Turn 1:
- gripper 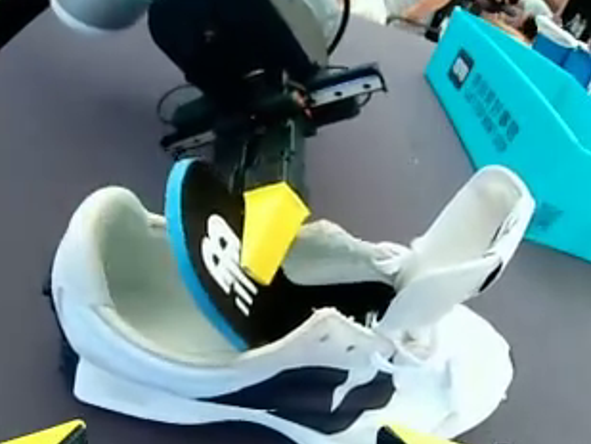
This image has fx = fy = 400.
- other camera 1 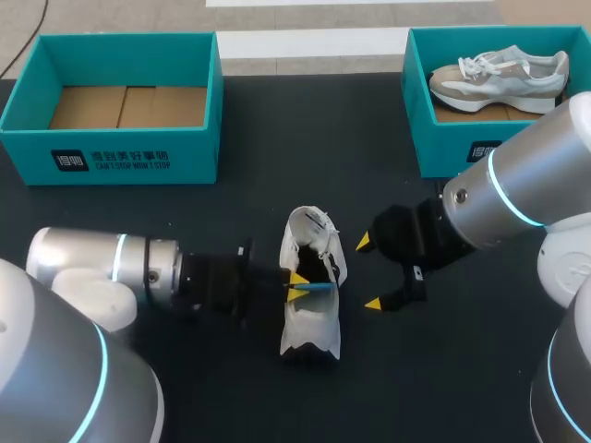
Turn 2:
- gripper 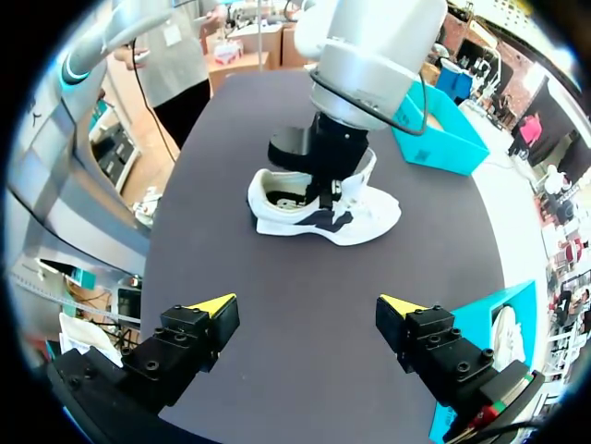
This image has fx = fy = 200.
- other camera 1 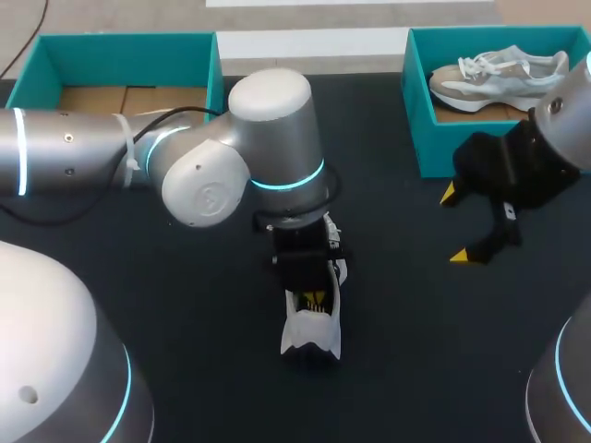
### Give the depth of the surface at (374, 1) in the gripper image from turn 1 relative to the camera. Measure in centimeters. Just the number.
168.4

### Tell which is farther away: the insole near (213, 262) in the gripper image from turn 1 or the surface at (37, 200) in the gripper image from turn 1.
surface at (37, 200) in the gripper image from turn 1

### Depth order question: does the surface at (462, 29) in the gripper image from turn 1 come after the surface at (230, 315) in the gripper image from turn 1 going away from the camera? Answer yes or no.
Yes

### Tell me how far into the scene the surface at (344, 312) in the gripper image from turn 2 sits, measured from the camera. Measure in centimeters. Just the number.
31.9

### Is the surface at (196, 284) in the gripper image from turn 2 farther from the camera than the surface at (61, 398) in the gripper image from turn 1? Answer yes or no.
Yes

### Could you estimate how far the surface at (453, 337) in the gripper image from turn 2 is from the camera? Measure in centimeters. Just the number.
5.4

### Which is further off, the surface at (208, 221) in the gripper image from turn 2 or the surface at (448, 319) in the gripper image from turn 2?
surface at (208, 221) in the gripper image from turn 2

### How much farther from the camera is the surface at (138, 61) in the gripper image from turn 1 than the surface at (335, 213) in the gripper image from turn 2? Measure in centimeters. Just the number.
12.7

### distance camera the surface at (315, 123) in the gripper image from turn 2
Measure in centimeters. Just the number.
21.3

